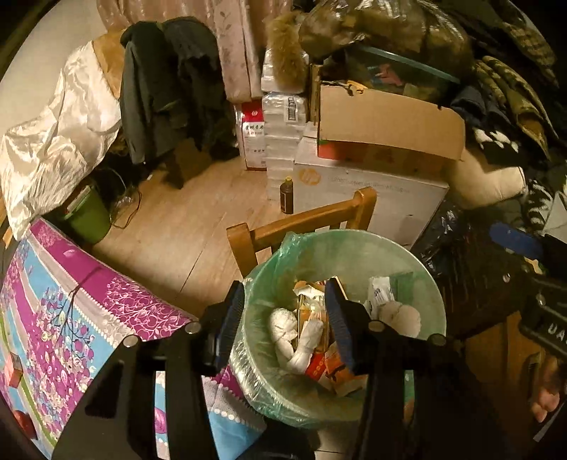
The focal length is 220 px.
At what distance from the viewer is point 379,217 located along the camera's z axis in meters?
0.685

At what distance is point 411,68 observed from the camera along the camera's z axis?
308mm

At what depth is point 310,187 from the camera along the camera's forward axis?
0.655m

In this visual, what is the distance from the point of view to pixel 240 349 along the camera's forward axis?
21.8 cm

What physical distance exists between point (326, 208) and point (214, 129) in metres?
1.059

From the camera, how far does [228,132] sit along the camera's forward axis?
1.252 meters

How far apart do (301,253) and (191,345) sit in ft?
0.733

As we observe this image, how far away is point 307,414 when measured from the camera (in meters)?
0.165

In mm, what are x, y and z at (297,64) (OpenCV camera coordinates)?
(42, -588, 584)

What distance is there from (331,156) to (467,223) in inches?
20.67

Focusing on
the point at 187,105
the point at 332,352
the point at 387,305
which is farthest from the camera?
the point at 187,105

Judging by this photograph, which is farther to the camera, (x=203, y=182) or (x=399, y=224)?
(x=203, y=182)

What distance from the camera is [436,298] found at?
0.226m

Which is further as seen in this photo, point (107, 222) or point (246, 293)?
point (107, 222)

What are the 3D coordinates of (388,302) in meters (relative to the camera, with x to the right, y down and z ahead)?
(0.135, 0.089, 0.253)

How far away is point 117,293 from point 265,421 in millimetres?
290

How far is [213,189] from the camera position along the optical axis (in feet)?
4.024

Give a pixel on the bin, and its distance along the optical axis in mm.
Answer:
[430, 296], 237 mm
